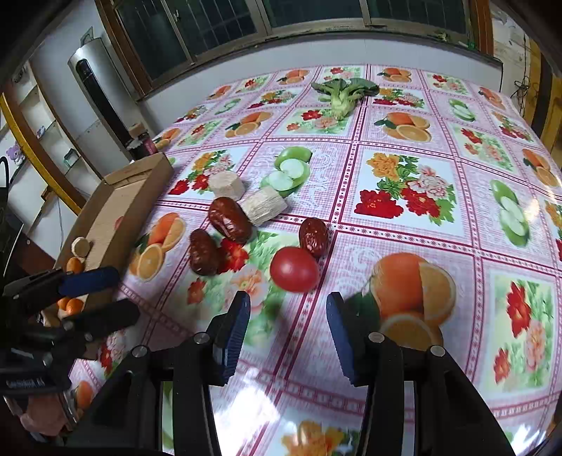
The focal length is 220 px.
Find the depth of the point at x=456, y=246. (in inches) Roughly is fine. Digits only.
5
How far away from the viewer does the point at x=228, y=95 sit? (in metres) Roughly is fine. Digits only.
0.48
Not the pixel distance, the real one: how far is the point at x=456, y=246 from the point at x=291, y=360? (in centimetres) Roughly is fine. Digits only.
15
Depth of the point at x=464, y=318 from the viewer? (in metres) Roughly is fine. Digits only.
0.10
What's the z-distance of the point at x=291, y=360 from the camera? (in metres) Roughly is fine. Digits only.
0.12
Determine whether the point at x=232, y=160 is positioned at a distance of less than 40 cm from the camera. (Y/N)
Y
